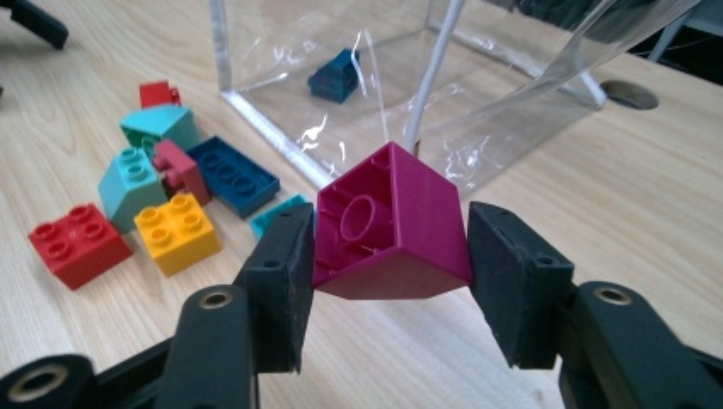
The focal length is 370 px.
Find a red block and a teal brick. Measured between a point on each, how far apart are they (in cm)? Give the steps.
Red block: pixel (79, 244), depth ≈ 18.2 cm
Teal brick: pixel (154, 123), depth ≈ 22.8 cm
Gap in the image plane ≈ 7.1 cm
Depth gap = 22.8 − 18.2 = 4.6 cm
Distance = √(gap in the image plane² + depth gap²) = √(7.1² + 4.6²) = 8.5 cm
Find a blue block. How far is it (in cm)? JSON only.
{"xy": [239, 183], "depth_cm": 22.7}
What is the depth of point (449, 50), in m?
0.373
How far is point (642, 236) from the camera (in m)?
0.224
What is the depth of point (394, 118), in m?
0.292
